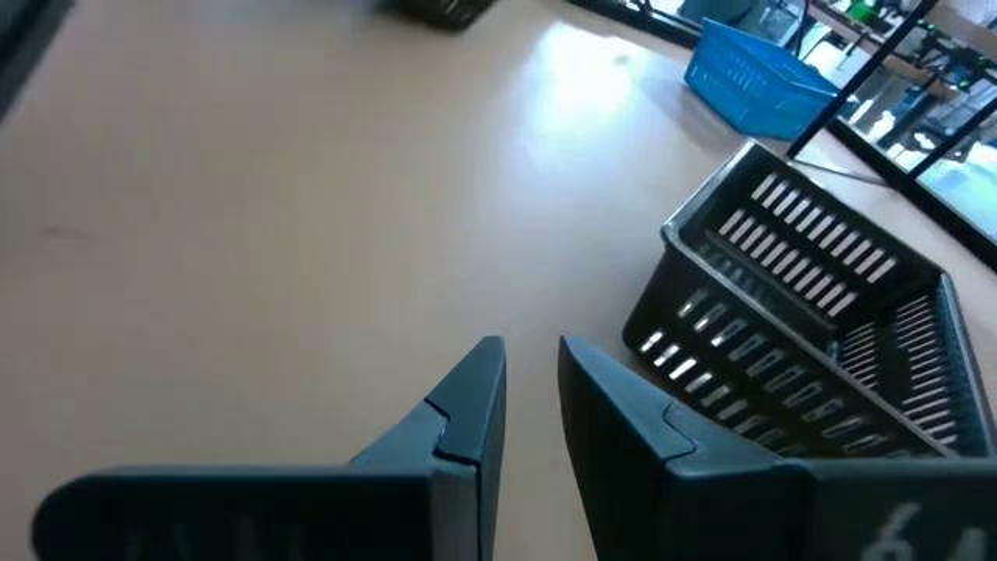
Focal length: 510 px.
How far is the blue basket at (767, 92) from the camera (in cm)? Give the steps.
Actual span ≈ 12.2 cm
Edges: (695, 53), (812, 119)
Span in the image = sqrt((812 - 695)^2 + (119 - 53)^2) = 134 px
Depth = focal length * actual span / span in the image = 510 * 12.2 / 134 = 46.4 cm
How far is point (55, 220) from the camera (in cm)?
13.3
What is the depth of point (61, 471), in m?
0.097
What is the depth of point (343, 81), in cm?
24.1
